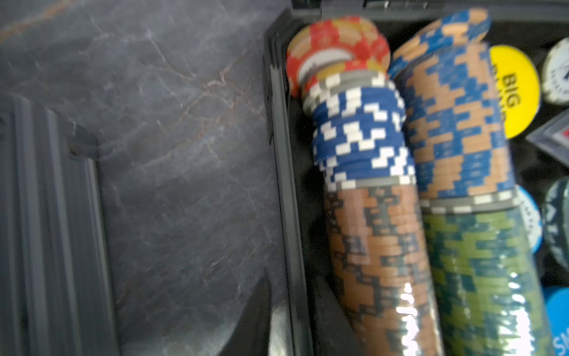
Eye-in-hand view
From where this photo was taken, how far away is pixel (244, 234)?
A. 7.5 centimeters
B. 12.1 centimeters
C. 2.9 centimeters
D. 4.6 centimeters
B. 12.1 centimeters

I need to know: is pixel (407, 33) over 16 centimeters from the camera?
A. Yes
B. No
B. No

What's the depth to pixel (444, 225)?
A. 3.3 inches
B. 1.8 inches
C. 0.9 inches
A. 3.3 inches

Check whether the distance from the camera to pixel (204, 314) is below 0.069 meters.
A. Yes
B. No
B. No

